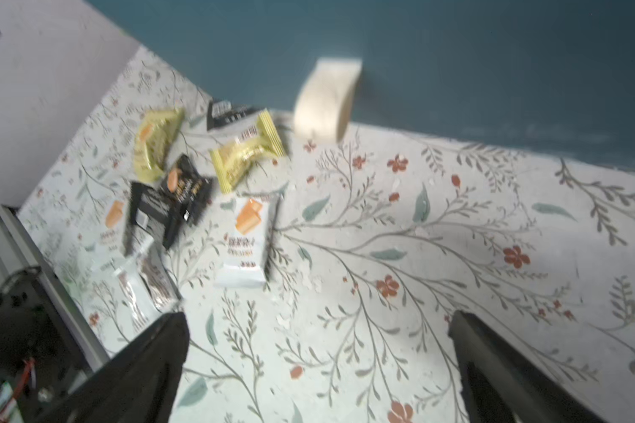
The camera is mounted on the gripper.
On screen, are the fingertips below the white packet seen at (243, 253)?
yes

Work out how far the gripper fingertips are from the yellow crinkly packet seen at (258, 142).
22.1 cm

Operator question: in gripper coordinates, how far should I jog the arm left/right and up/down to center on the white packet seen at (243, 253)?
7.0 cm to the left and 9.2 cm down

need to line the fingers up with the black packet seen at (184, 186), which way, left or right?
left

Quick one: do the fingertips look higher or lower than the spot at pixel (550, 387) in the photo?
higher

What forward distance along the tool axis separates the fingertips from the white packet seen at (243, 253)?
13.8 cm

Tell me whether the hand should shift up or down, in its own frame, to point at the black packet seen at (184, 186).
down

